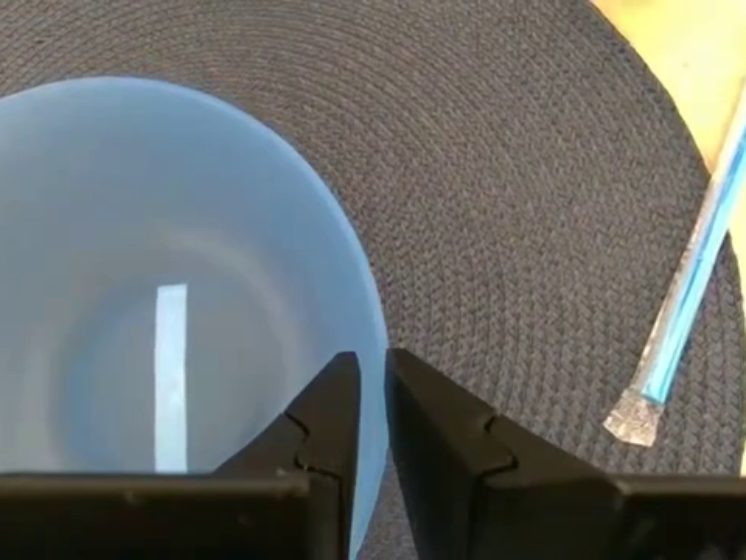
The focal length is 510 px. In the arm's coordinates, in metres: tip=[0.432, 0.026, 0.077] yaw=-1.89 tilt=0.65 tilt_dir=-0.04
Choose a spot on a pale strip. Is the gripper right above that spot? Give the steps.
Pale strip: at (171, 374)
Going straight down, the gripper lands at: (391, 386)
Gap right in the picture: about -0.078 m
Gap up in the picture: about 0.005 m
Picture right, in the arm's axes = (cos(yaw), sin(yaw)) = (cos(-1.89), sin(-1.89)) = (-0.314, -0.949)
Picture up, in the arm's axes = (-sin(yaw), cos(yaw)) = (0.949, -0.314)
Move = gap right * picture right + gap up * picture up = -0.078 * (-0.314, -0.949) + 0.005 * (0.949, -0.314) = (0.029, 0.072) m
Goal = tip + move = (0.432, 0.026) + (0.029, 0.072) = (0.461, 0.098) m
Distance to move = sqrt(0.029^2 + 0.072^2) = 0.078 m
Lined up (within 0.02 m)? 0.078 >= 0.02, so no
